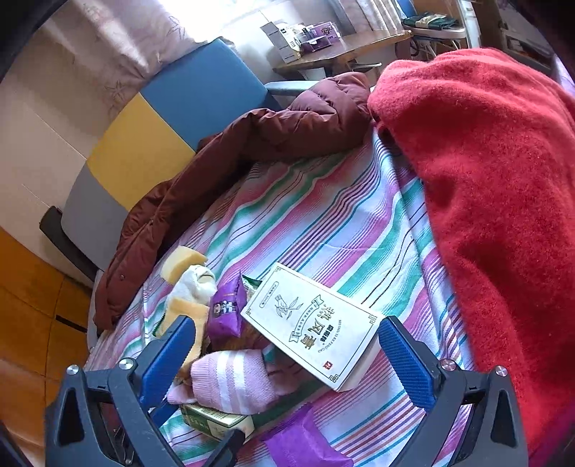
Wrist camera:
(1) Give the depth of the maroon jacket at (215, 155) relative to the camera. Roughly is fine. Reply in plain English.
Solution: Its depth is about 29 cm.
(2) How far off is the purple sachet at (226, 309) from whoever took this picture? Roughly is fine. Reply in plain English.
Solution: 17 cm from the camera.
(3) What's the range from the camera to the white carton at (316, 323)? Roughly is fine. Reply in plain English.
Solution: The white carton at (316, 323) sits about 13 cm away.
